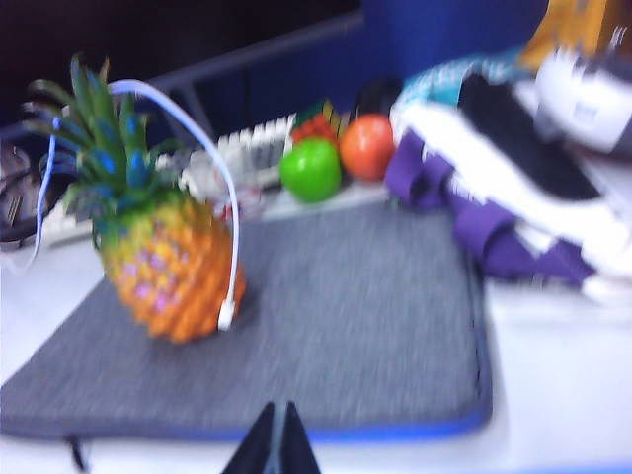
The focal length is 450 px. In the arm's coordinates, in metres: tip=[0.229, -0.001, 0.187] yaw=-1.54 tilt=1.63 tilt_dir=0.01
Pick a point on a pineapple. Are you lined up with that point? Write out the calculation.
Pineapple: at (169, 257)
Spot straight below the gripper: below the picture
Gap right in the picture ~ -0.137 m
Gap up in the picture ~ 0.225 m
Picture right, in the arm's axes = (cos(yaw), sin(yaw)) = (cos(-1.54), sin(-1.54)) = (0.031, -1.000)
Picture up, in the arm's axes = (-sin(yaw), cos(yaw)) = (1.000, 0.031)
Move = gap right * picture right + gap up * picture up = -0.137 * (0.031, -1.000) + 0.225 * (1.000, 0.031) = (0.221, 0.144) m
Goal = tip + move = (0.229, -0.001) + (0.221, 0.144) = (0.450, 0.143) m
Length of the move = sqrt(0.221**2 + 0.144**2) = 0.264 m
Lined up (within 0.02 m)? 0.264 >= 0.02, so no
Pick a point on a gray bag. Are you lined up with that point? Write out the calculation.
Gray bag: at (355, 316)
Spot straight below the gripper: below the picture
Gap right in the picture ~ -0.013 m
Gap up in the picture ~ 0.204 m
Picture right, in the arm's axes = (cos(yaw), sin(yaw)) = (cos(-1.54), sin(-1.54)) = (0.031, -1.000)
Picture up, in the arm's axes = (-sin(yaw), cos(yaw)) = (1.000, 0.031)
Move = gap right * picture right + gap up * picture up = -0.013 * (0.031, -1.000) + 0.204 * (1.000, 0.031) = (0.204, 0.019) m
Goal = tip + move = (0.229, -0.001) + (0.204, 0.019) = (0.433, 0.018) m
Length of the move = sqrt(0.204**2 + 0.019**2) = 0.205 m
Lined up (within 0.02 m)? 0.205 >= 0.02, so no
